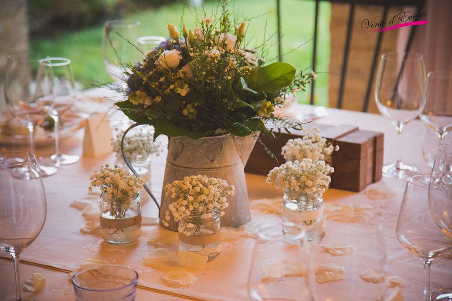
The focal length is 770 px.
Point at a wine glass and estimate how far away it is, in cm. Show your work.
Position in the image: (400, 98)
Edges: (398, 177), (402, 52)
Span in the image = sqrt((402 - 398)^2 + (177 - 52)^2) = 125 px
Physical span: about 23.1 cm
Depth = focal length * physical span / span in the image = 770 * 23.1 / 125 = 142.3 cm
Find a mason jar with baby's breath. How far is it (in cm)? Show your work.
Position in the image: (302, 194)
Edges: (298, 161), (314, 242)
Span in the image = sqrt((314 - 298)^2 + (242 - 161)^2) = 83 px
Physical span: about 12.4 cm
Depth = focal length * physical span / span in the image = 770 * 12.4 / 83 = 115.0 cm
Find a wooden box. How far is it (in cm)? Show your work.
Position in the image: (343, 161)
Edges: (252, 152), (382, 157)
Span in the image = sqrt((382 - 252)^2 + (157 - 152)^2) = 130 px
Physical span: about 23.1 cm
Depth = focal length * physical span / span in the image = 770 * 23.1 / 130 = 136.8 cm
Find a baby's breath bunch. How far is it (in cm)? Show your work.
Position in the image: (197, 197)
Edges: (168, 206), (234, 188)
Span in the image = sqrt((234 - 168)^2 + (206 - 188)^2) = 68 px
Physical span: about 9.6 cm
Depth = focal length * physical span / span in the image = 770 * 9.6 / 68 = 108.7 cm
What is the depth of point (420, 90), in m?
1.398
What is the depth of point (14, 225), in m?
0.991
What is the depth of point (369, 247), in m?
0.876
